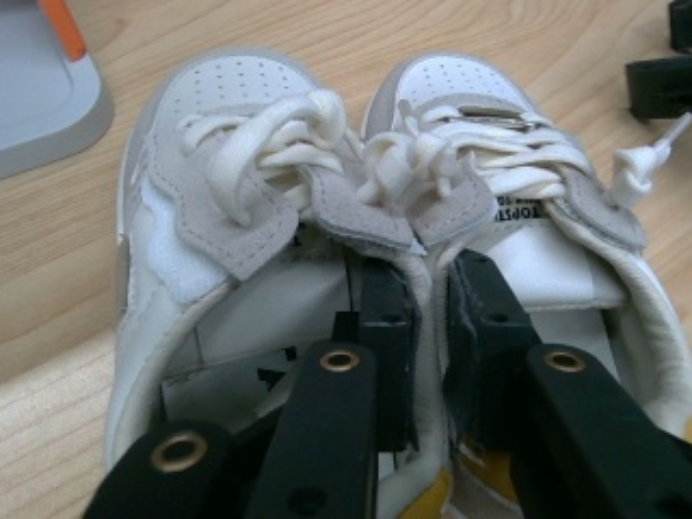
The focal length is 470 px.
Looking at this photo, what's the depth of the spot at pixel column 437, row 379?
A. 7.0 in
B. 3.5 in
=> B. 3.5 in
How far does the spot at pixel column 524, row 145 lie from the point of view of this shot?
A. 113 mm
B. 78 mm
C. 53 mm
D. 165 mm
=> A. 113 mm
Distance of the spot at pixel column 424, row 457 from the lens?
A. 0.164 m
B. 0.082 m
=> B. 0.082 m
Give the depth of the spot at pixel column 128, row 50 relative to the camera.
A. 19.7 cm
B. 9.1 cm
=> A. 19.7 cm
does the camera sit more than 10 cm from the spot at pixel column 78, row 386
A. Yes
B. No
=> A. Yes
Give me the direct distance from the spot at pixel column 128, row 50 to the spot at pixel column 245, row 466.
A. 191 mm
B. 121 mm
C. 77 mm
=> A. 191 mm
